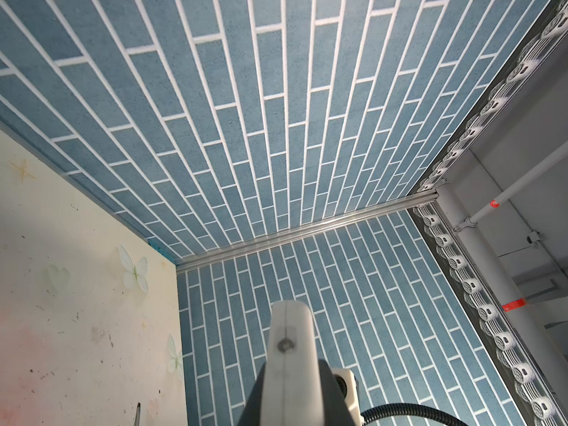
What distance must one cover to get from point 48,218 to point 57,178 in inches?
2.74

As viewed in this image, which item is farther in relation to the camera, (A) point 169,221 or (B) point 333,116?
(A) point 169,221

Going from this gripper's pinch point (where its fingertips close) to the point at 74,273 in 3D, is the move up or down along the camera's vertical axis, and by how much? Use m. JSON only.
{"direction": "down", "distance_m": 0.027}

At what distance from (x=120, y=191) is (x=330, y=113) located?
440mm

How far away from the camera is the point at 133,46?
0.32 meters

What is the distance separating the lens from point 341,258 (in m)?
0.79

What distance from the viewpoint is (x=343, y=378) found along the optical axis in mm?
207

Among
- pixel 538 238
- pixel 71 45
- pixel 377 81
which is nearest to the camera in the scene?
pixel 71 45

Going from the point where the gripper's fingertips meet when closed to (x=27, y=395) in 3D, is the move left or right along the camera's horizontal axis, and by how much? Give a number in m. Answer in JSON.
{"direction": "left", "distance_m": 0.277}

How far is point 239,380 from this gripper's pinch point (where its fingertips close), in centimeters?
68.2

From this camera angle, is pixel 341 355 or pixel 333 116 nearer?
pixel 333 116

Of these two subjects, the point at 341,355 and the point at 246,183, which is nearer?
the point at 246,183

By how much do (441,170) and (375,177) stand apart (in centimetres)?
25.3

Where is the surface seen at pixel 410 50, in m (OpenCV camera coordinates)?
(0.209, -0.247, 0.406)

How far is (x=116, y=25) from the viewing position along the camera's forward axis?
30.0 cm

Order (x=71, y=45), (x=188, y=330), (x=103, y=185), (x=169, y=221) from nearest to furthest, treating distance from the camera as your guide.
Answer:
(x=71, y=45)
(x=103, y=185)
(x=169, y=221)
(x=188, y=330)

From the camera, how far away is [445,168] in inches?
29.99

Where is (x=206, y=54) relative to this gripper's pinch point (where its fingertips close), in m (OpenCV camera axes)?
(-0.107, -0.255, 0.253)

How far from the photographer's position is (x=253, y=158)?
51.4 centimetres

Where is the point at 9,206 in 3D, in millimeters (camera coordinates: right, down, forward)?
(-328, -8, 300)

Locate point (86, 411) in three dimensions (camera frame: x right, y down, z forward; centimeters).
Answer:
(-26.4, 24.7, 30.9)

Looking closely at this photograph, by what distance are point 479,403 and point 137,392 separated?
2.677ft

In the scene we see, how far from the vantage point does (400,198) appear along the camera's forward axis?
85.8 centimetres

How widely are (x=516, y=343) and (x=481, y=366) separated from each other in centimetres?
12.9

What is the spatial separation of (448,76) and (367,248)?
1.615 feet

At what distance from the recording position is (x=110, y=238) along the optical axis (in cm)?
46.9

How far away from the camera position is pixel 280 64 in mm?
375
